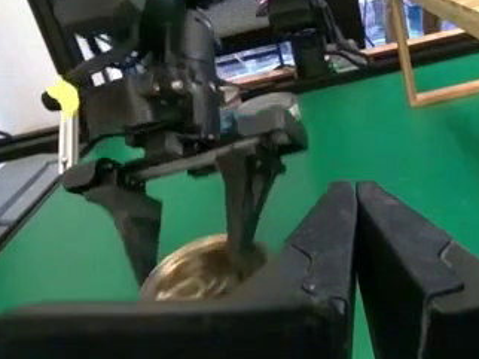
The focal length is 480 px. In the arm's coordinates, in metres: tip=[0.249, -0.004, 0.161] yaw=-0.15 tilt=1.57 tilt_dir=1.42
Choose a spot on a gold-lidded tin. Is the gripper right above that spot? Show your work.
Gold-lidded tin: pixel (195, 274)
Spot straight below the gripper: below the picture
Offset right in the picture ≈ -0.114 m
Offset up in the picture ≈ 0.161 m
Picture right, in the arm's axes = (cos(yaw), sin(yaw)) = (cos(-0.15), sin(-0.15)) = (0.989, -0.149)
Picture up, in the arm's axes = (-sin(yaw), cos(yaw)) = (0.149, 0.989)
Move = offset right × picture right + offset up × picture up = -0.114 × (0.989, -0.149) + 0.161 × (0.149, 0.989) = (-0.089, 0.176) m
Goal = tip + move = (0.249, -0.004) + (-0.089, 0.176) = (0.160, 0.172) m
Length of the move = √((-0.089)² + 0.176²) = 0.197 m
Lined up (within 0.02 m)? 0.197 ≥ 0.02, so no
